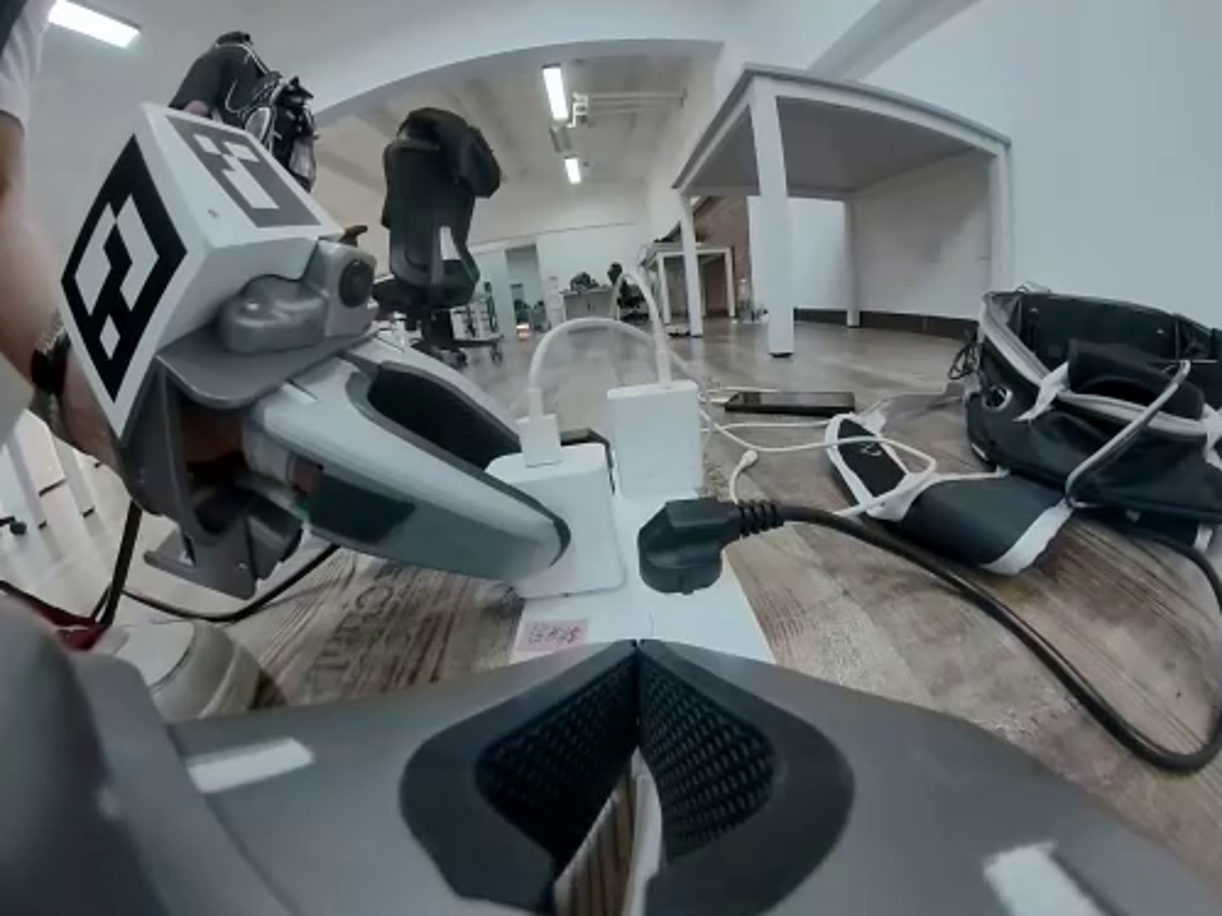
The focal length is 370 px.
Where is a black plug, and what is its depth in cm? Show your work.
Pixel: (682, 542)
Edges: (710, 500), (710, 584)
Apparent size = 584 - 500 = 84 px
Real size ≈ 3.3 cm
Distance = focal length · real size / apparent size = 370 · 3.3 / 84 = 14.5 cm
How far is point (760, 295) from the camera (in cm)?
263.0
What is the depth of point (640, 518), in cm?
20.0
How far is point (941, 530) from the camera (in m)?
0.163
